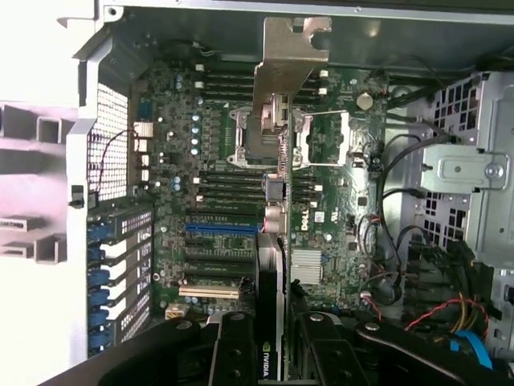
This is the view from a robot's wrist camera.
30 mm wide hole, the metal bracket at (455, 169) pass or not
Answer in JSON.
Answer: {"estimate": false}
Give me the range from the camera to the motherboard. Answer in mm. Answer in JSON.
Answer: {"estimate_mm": 398}
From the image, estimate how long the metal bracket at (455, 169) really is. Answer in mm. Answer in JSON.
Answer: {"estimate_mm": 85}
